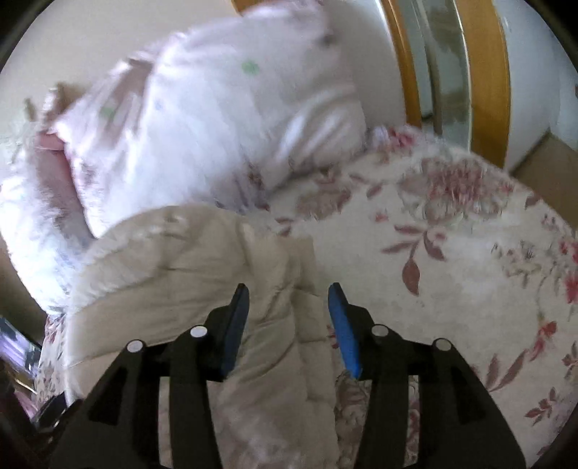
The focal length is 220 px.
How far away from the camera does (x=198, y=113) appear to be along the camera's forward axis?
22.9 centimetres

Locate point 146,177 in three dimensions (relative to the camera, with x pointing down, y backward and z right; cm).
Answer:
(-8.0, -25.2, -19.5)

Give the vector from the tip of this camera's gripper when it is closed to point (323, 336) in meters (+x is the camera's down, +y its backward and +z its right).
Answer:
(0.039, -0.025, 0.026)

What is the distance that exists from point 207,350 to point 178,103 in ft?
0.93

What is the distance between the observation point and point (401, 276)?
18.0cm

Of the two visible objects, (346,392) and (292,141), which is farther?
(292,141)

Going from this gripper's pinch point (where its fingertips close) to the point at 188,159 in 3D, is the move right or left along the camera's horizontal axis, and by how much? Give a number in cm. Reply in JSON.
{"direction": "left", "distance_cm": 12.9}

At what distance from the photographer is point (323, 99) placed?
0.27m

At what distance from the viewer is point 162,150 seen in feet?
0.80

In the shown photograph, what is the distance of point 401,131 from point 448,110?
0.94 m

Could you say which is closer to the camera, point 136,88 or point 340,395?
point 340,395

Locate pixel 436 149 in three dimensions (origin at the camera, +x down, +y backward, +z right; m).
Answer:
(-0.149, -0.299, 0.256)

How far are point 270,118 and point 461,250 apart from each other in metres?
0.27

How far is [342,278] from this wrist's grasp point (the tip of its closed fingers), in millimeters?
88

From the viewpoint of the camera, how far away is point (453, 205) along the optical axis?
211 mm

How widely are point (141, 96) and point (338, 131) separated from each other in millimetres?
309

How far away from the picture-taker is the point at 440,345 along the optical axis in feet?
0.20

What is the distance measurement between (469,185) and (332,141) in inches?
8.33

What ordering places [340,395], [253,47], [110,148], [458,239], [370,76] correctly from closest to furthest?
[340,395] < [458,239] < [253,47] < [110,148] < [370,76]

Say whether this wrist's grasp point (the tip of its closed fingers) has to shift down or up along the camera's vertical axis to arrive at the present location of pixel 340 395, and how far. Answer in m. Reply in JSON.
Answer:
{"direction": "down", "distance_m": 0.079}

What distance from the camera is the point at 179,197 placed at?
0.898 ft

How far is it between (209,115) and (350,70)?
24.7cm

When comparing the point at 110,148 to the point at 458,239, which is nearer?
the point at 458,239

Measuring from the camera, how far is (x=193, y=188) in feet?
0.90

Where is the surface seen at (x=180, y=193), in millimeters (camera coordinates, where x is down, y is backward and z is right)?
(-56, -272, -145)

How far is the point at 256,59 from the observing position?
0.707 ft

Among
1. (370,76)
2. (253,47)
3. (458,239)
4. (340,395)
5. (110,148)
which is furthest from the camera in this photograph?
(370,76)
